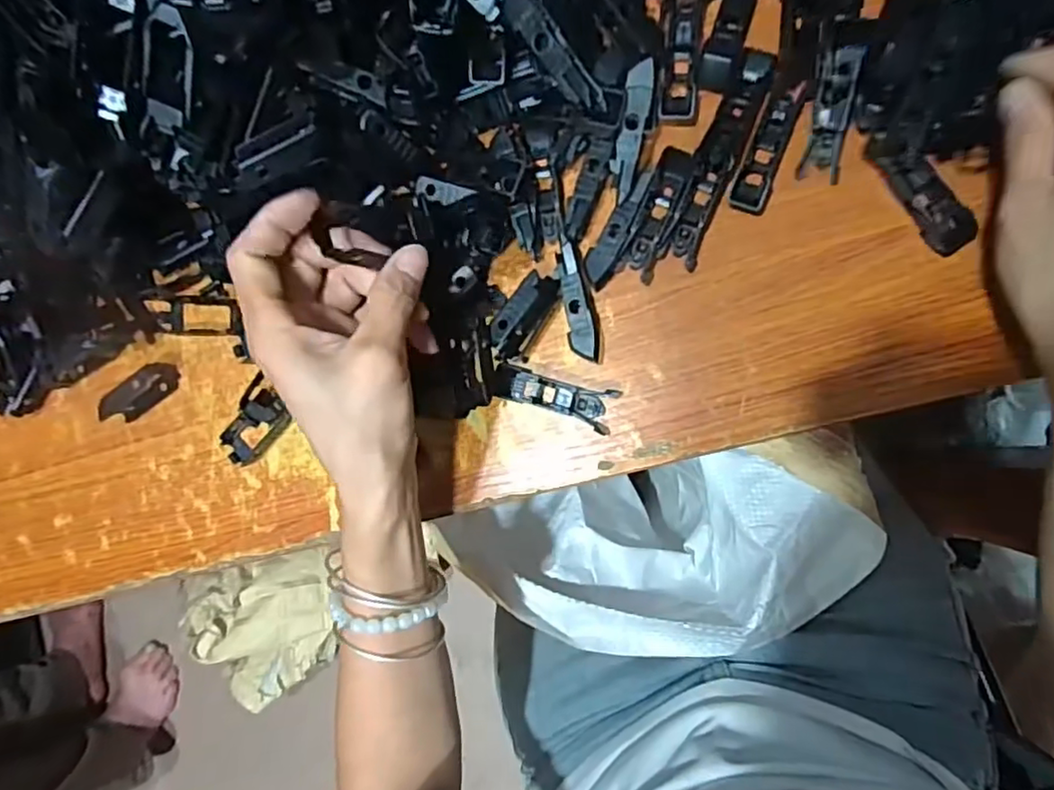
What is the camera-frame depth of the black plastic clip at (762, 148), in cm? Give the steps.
Opposite edges: (794, 84), (741, 213)
Real size across the view ~ 7.2 cm
Size in the image = sqrt((794 - 741)**2 + (213 - 84)**2) = 139 px
Focal length ~ 620 px
Distance = focal length * real size / size in the image = 620 * 7.2 / 139 = 32.1 cm
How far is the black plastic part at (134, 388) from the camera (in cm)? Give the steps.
Opposite edges: (99, 421), (176, 366)
Real size across the view ~ 5.8 cm
Size in the image = sqrt((176 - 99)**2 + (421 - 366)**2) = 95 px
Distance = focal length * real size / size in the image = 620 * 5.8 / 95 = 37.9 cm
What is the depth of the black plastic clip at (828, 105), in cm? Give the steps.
Opposite edges: (846, 44), (817, 172)
Real size across the view ~ 6.5 cm
Size in the image = sqrt((846 - 817)**2 + (172 - 44)**2) = 131 px
Distance = focal length * real size / size in the image = 620 * 6.5 / 131 = 30.8 cm
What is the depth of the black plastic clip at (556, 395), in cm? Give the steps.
Opposite edges: (493, 382), (606, 411)
Real size across the view ~ 6.5 cm
Size in the image = sqrt((606 - 493)**2 + (411 - 382)**2) = 117 px
Distance = focal length * real size / size in the image = 620 * 6.5 / 117 = 34.4 cm
